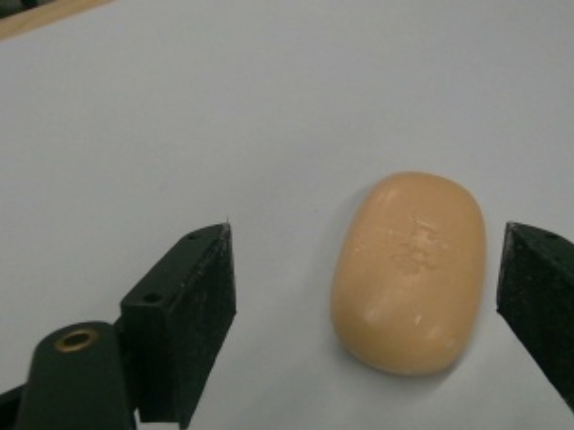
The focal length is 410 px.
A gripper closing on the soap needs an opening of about 5.6 cm.
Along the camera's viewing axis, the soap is 15.1 cm out.
